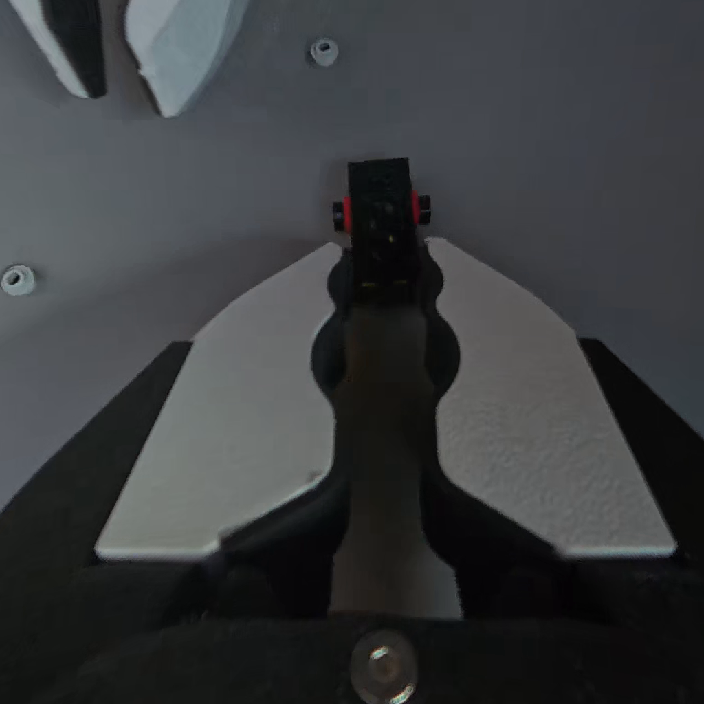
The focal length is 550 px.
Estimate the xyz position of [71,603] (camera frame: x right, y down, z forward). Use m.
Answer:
(-0.028, 0.025, 0.064)

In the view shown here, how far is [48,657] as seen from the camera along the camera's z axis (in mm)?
60

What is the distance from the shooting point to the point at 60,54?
0.383 ft

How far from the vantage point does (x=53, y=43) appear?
11.5 centimetres

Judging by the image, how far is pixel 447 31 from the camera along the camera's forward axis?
0.155 m

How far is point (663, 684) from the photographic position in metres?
0.050

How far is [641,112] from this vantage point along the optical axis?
0.150 metres

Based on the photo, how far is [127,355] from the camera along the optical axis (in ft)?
0.489

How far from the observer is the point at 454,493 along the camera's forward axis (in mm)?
71

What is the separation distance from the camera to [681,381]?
0.470 feet
